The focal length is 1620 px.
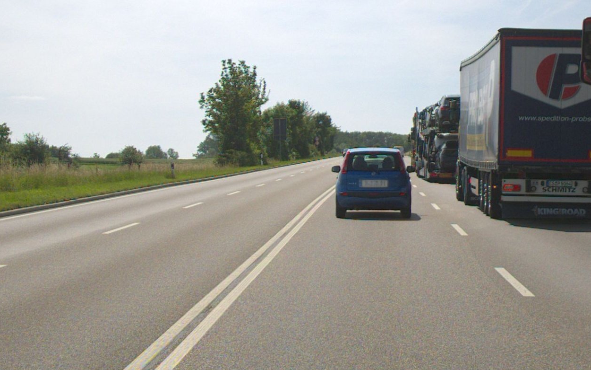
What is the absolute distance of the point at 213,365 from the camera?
452 inches

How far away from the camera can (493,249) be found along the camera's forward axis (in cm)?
2497

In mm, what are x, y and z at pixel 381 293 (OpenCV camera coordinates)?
(922, 1143, 17287)

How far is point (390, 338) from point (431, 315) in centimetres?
201

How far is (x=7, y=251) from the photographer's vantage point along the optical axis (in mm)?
24126

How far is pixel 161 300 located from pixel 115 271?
3660 mm

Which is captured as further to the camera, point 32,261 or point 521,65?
point 521,65

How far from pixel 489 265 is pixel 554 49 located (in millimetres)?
11776

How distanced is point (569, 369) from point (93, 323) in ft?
15.2

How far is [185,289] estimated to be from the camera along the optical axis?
17.7 m

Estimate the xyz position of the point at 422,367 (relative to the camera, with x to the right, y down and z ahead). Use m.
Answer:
(0.90, 1.28, 11.48)

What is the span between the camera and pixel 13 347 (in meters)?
12.6

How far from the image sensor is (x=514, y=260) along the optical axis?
22461mm

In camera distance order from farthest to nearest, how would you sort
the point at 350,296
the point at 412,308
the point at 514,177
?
the point at 514,177, the point at 350,296, the point at 412,308

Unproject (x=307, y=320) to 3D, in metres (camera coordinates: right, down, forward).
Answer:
(0.11, 1.20, 14.45)

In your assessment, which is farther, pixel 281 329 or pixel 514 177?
pixel 514 177

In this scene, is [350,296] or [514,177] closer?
[350,296]

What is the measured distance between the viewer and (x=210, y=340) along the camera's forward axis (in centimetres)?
1292

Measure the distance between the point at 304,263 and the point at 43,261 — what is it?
351 centimetres

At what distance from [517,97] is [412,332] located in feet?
62.5

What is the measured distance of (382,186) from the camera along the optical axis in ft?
112

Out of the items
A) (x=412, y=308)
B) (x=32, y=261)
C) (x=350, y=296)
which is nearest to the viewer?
(x=412, y=308)

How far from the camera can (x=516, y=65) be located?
32.1 metres
